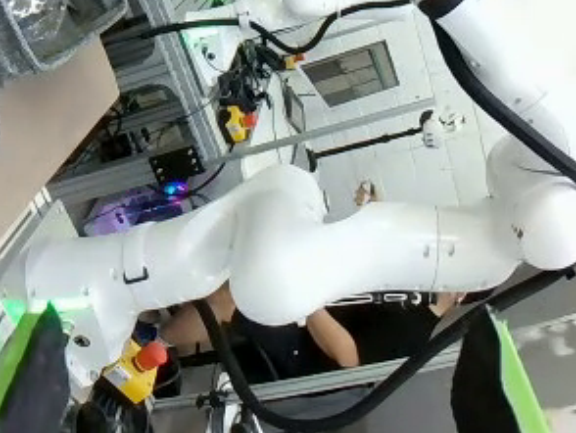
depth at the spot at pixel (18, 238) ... 0.92 m.
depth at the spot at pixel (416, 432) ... 3.21 m.
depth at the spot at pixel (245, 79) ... 2.22 m.
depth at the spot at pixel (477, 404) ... 0.13 m.
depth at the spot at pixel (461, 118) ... 3.43 m.
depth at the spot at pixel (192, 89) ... 1.91 m.
